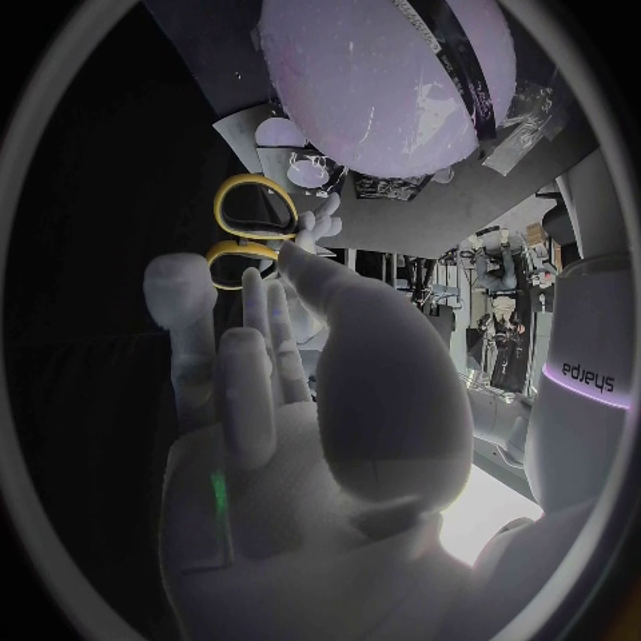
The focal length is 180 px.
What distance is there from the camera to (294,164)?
0.984 ft

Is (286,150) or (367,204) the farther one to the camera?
(367,204)

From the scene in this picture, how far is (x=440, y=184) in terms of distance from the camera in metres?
0.28

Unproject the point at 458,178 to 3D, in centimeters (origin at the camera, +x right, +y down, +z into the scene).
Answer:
(27.9, -22.1, 24.3)

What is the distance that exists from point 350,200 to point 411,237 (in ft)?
0.84

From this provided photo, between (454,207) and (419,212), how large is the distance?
9.1 centimetres

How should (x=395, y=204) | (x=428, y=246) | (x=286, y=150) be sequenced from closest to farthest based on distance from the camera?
1. (x=286, y=150)
2. (x=395, y=204)
3. (x=428, y=246)

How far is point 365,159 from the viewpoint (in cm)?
9.7

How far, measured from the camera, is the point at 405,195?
0.34 meters

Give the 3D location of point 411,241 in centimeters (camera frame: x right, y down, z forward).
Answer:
(32.8, -21.5, 53.8)

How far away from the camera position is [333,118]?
77mm

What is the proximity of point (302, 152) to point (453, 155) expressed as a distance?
0.28 meters

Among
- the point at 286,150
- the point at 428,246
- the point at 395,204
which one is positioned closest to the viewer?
the point at 286,150

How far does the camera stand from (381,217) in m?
0.45

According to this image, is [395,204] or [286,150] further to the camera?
[395,204]

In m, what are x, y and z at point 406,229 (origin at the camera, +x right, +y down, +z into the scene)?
(0.275, -0.219, 0.475)

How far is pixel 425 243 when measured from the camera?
53.2 centimetres

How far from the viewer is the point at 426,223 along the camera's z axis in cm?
42.2

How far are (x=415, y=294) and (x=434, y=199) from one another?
0.55m

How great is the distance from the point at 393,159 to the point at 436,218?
42.7cm

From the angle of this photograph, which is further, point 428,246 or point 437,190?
point 428,246

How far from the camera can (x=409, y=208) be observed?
15.15 inches

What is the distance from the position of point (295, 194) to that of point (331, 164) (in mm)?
131
